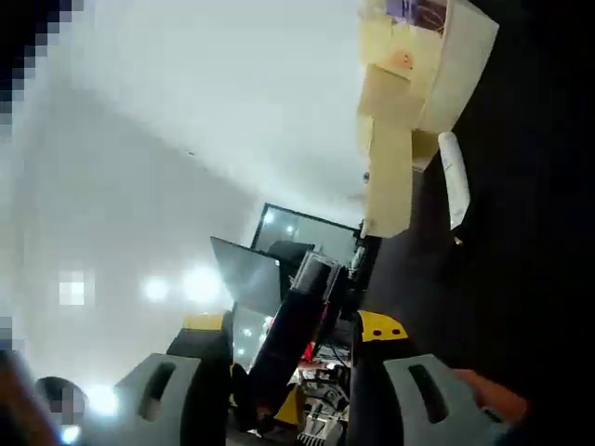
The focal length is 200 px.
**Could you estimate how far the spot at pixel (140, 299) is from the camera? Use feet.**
Somewhere near 4.5 feet.

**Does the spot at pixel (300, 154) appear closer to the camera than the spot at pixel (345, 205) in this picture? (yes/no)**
yes

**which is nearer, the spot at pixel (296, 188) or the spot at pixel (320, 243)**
The spot at pixel (296, 188), I think.

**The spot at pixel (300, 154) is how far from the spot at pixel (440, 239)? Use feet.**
2.8 feet or so.

